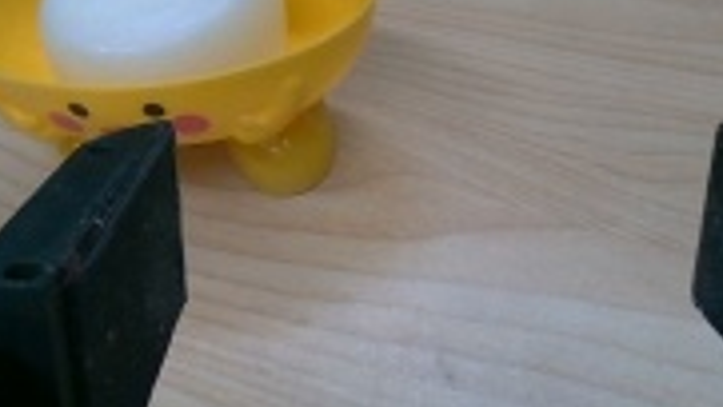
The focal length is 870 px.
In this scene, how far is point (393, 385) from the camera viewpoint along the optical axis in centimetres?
21.5

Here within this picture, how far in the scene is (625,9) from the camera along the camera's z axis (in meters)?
0.286

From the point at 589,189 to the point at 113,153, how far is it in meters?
0.174

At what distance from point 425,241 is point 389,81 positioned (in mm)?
65

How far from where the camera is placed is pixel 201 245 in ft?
0.826

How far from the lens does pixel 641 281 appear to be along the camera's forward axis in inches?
8.71

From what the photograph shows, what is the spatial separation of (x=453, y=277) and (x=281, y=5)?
0.087 metres

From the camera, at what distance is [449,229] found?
241mm

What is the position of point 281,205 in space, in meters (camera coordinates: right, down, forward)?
(-0.023, 0.000, 0.257)

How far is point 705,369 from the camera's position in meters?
0.204

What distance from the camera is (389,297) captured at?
9.08 inches

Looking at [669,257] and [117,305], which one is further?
[669,257]

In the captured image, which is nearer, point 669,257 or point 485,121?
point 669,257

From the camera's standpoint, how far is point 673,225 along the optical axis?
0.755 ft

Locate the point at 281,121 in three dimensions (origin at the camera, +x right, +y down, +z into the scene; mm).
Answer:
(-21, -22, 228)

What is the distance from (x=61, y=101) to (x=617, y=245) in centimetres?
14.9

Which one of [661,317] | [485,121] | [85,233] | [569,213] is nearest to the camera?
[85,233]

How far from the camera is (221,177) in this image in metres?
0.267

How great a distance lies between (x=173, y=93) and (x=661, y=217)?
5.19 inches

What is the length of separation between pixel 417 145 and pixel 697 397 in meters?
0.106

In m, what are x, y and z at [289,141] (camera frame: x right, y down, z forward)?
(-0.020, -0.018, 0.249)

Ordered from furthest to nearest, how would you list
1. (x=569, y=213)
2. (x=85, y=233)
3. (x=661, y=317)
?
1. (x=569, y=213)
2. (x=661, y=317)
3. (x=85, y=233)
